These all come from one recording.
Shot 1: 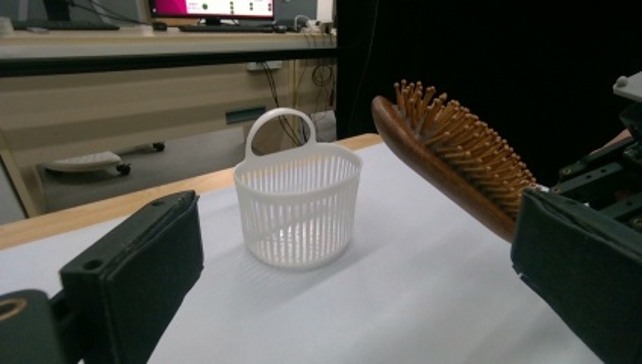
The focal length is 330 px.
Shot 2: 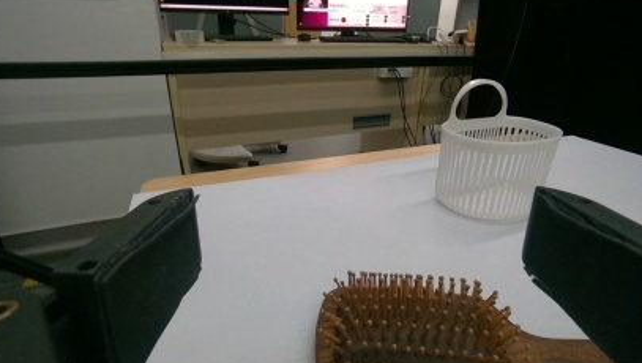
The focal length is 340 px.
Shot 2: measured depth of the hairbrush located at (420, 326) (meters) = 0.225
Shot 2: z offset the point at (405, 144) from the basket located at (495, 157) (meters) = 1.526
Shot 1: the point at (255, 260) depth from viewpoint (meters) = 0.347
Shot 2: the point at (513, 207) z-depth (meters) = 0.369
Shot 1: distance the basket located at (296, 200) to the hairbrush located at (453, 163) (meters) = 0.148
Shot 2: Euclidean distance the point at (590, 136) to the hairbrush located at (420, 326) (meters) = 1.554
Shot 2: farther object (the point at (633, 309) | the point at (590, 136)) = point at (590, 136)
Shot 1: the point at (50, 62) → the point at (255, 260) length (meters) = 0.902
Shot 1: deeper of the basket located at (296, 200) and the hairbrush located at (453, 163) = basket
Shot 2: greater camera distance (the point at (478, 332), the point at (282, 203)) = point at (282, 203)
